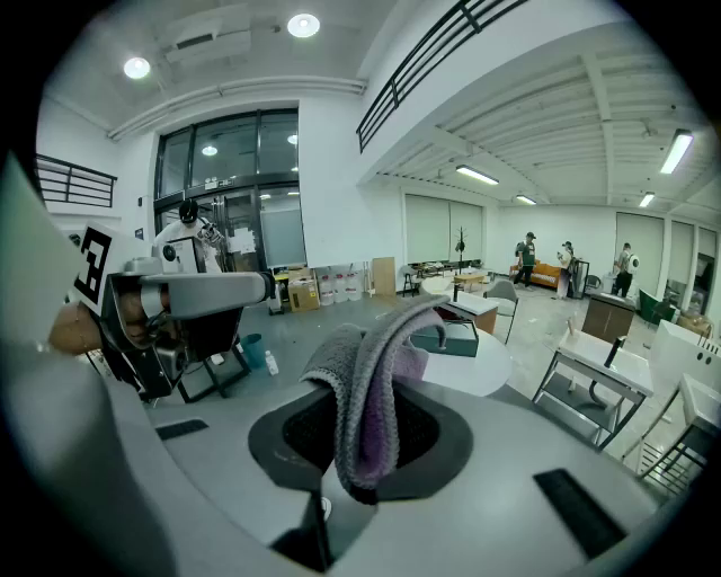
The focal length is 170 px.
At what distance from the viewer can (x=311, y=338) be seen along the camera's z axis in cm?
200.3

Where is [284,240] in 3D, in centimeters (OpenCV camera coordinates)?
(-168.6, -105.8, 336.6)

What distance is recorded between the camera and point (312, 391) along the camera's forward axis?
0.247 feet

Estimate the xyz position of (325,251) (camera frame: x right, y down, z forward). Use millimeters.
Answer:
(-798, -794, 3433)

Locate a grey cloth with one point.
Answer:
(364, 372)

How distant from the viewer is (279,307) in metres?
2.734

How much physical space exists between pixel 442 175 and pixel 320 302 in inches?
131.69

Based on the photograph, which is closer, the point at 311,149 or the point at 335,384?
the point at 335,384

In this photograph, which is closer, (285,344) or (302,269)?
(285,344)

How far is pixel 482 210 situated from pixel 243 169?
692.1 centimetres

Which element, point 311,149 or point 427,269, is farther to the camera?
point 427,269

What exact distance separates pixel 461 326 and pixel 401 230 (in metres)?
3.738

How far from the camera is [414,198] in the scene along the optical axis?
3.983m

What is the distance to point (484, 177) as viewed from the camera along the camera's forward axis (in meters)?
2.389

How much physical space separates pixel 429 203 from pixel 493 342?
459.5 centimetres

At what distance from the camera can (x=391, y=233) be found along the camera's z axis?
3885mm

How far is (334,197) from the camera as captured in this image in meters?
3.258

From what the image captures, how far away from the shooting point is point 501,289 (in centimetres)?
211.8
